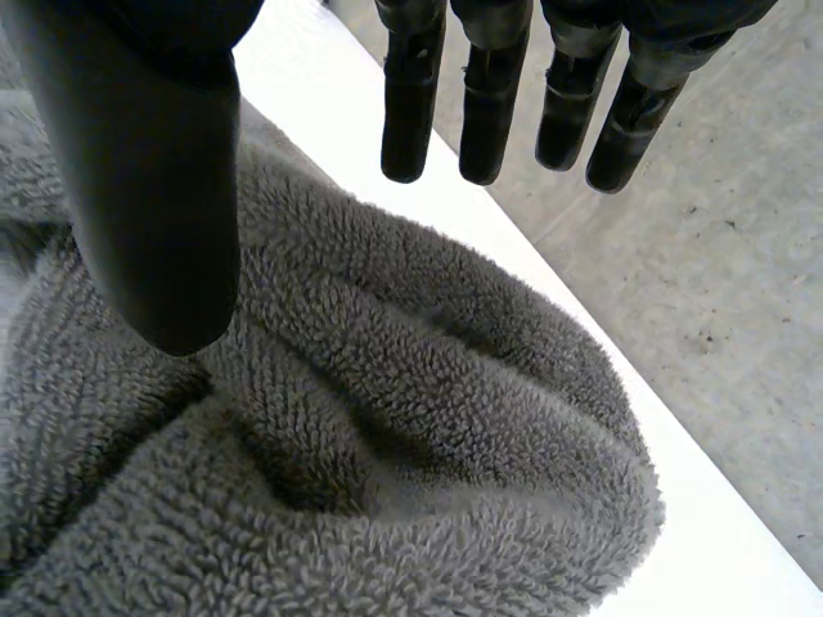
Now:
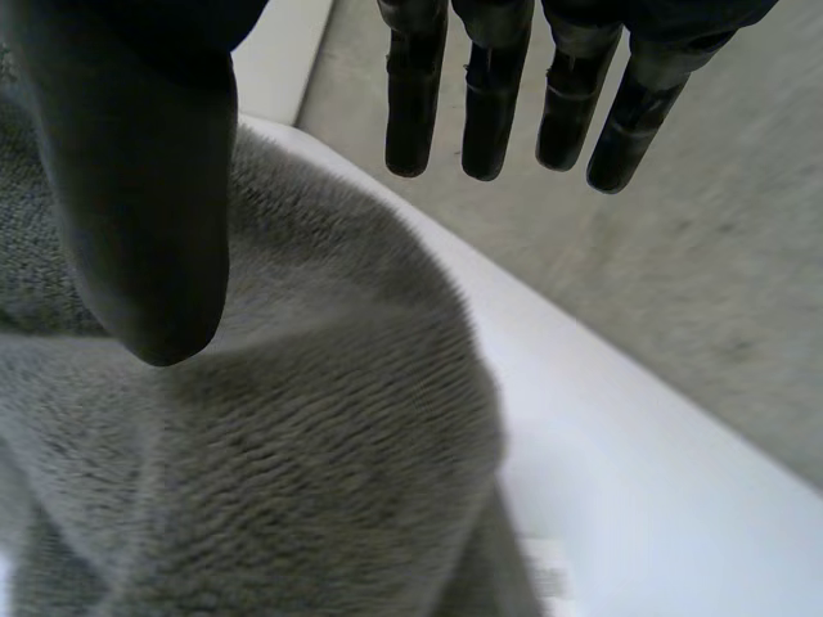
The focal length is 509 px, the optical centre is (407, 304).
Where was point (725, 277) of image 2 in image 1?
[716, 270]
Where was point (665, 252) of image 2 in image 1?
[666, 232]
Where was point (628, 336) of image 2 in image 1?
[605, 305]
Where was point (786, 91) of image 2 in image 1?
out of view
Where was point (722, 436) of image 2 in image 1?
[665, 417]
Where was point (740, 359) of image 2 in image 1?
[703, 351]
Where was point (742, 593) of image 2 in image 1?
[652, 550]
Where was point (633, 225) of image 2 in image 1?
[643, 198]
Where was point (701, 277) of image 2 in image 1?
[693, 265]
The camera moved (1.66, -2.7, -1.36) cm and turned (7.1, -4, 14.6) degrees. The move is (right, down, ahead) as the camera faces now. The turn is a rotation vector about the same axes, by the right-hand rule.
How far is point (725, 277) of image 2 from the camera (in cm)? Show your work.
Match in image 1: (716, 270)
Lens distortion: small
Without the rotation = (716, 270) rotated by (-7.1, 4, -14.6) degrees = (751, 248)
Parallax in y = 248 − 277 = -29 px
Pixels from centre = 248 − 304 = -56 px
Depth = (focal length × move down − pixels from centre × move ahead) ÷ parallax = (509 × (-2.7) − (-56) × (-1.36)) ÷ (-29) = (-1374.3 − 76.16) ÷ (-29) = -1450.46 ÷ (-29) = 50.0 cm
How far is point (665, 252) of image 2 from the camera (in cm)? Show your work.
Match in image 1: (666, 232)
Lens distortion: small
Without the rotation = (666, 232) rotated by (-7.1, 4, -14.6) degrees = (687, 225)
Parallax in y = 225 − 252 = -27 px
Pixels from centre = 225 − 304 = -79 px
Depth = (focal length × move down − pixels from centre × move ahead) ÷ parallax = (509 × (-2.7) − (-79) × (-1.36)) ÷ (-27) = (-1374.3 − 107.44) ÷ (-27) = -1481.74 ÷ (-27) = 54.9 cm
